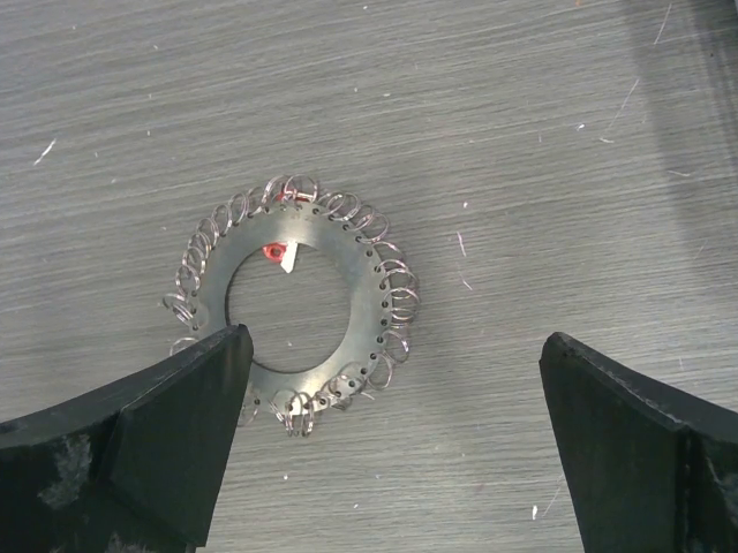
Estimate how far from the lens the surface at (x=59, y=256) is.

37.3 cm

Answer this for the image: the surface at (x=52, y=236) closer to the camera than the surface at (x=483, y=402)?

nope

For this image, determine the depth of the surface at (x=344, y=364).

32.4 cm

